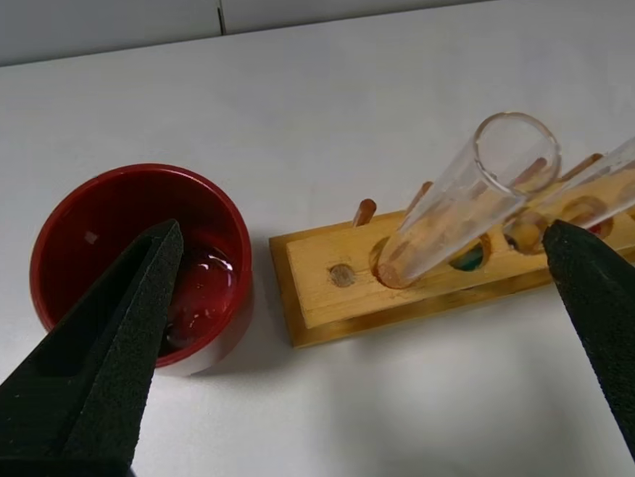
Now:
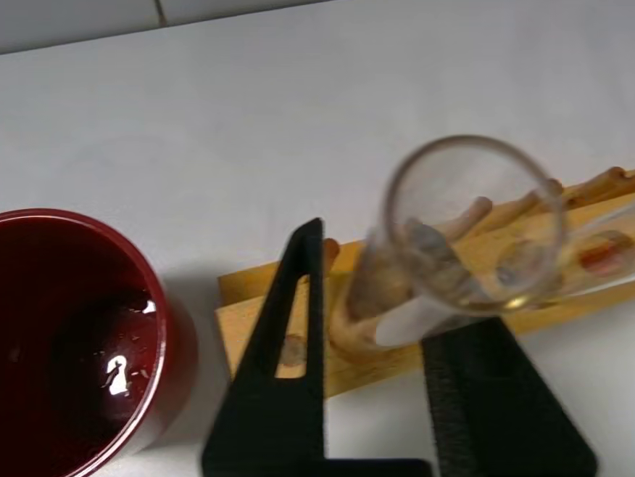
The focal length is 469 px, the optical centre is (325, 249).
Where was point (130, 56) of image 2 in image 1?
[196, 58]
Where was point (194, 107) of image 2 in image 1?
[249, 102]
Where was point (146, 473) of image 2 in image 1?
[204, 393]
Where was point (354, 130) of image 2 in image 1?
[382, 125]
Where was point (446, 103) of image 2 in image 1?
[460, 105]
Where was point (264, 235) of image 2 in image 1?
[306, 208]
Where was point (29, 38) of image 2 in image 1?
[114, 41]
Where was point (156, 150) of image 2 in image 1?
[217, 136]
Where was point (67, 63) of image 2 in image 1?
[143, 63]
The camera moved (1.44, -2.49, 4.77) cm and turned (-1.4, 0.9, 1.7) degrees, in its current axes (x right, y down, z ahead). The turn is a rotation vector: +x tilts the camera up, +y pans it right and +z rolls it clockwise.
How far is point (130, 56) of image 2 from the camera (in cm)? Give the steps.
Match in image 1: (196, 58)
Lens distortion: small
With the camera's turn undone = (196, 58) rotated by (1.4, -0.9, -1.7) degrees = (181, 48)
Shift in x = 181 - 130 = 51 px
Pixels from centre = 181 - 325 = -144 px
Depth = (focal length * move right - pixels from centre * move ahead) / shift = (469 * 1.44 - (-144) * 4.77) / 51 = (675.36 - (-686.88)) / 51 = 1362.24 / 51 = 26.7 cm
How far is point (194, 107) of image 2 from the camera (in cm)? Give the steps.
Match in image 1: (249, 102)
Lens distortion: small
With the camera's turn undone = (249, 102) rotated by (1.4, -0.9, -1.7) degrees = (236, 91)
Shift in x = 236 - 194 = 42 px
Pixels from centre = 236 - 325 = -89 px
Depth = (focal length * move right - pixels from centre * move ahead) / shift = (469 * 1.44 - (-89) * 4.77) / 42 = (675.36 - (-424.53)) / 42 = 1099.89 / 42 = 26.2 cm
